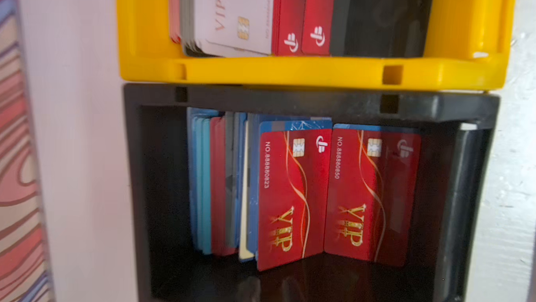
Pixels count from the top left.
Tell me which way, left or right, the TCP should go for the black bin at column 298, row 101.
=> Right.
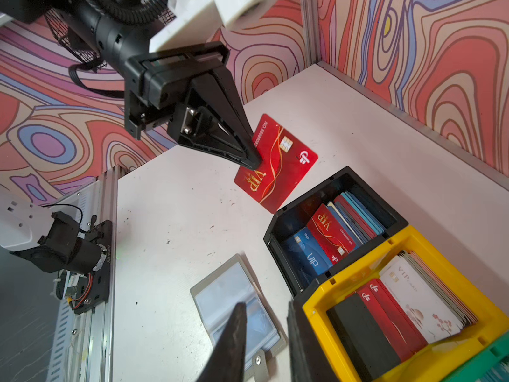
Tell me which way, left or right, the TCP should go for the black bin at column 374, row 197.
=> Right.
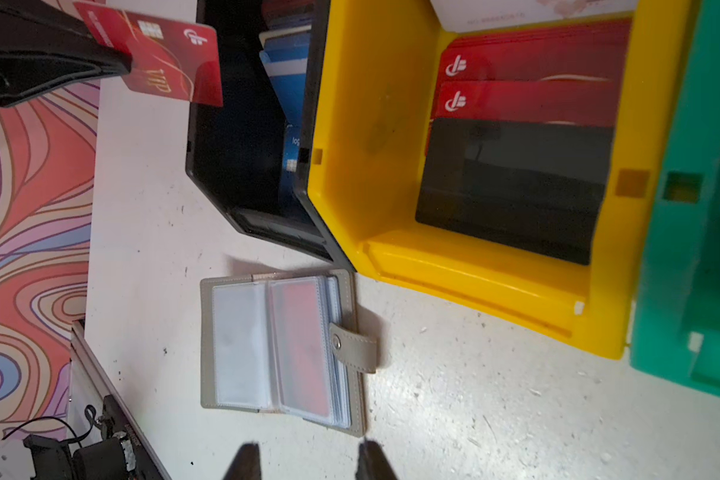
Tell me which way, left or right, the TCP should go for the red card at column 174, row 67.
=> Left.
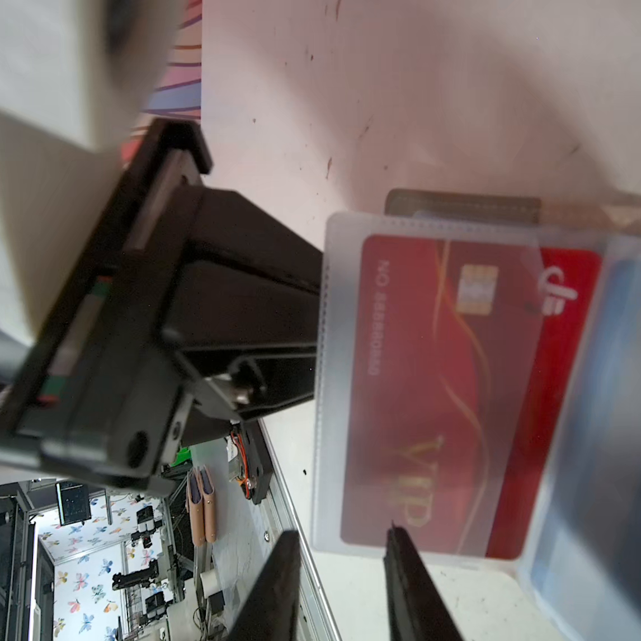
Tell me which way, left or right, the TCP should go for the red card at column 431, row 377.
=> Right.
